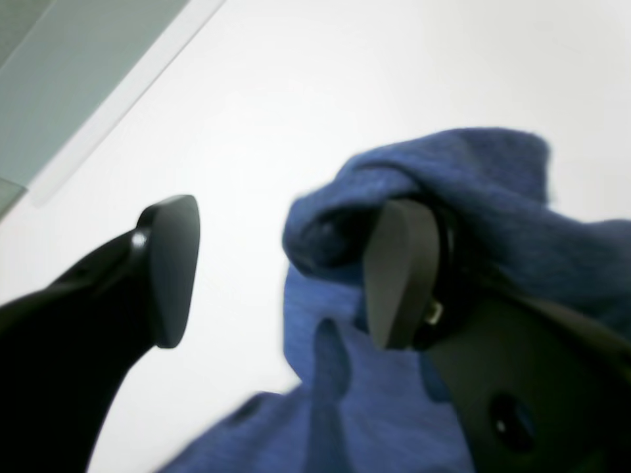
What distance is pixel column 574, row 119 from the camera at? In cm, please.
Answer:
19.8 cm
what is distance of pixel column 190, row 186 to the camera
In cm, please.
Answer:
33.1 cm
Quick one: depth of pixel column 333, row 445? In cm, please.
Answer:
18.7 cm
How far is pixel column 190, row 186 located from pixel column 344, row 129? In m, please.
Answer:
0.156 m
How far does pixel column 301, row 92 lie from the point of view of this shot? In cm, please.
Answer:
30.1 cm
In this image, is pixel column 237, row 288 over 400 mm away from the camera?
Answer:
No
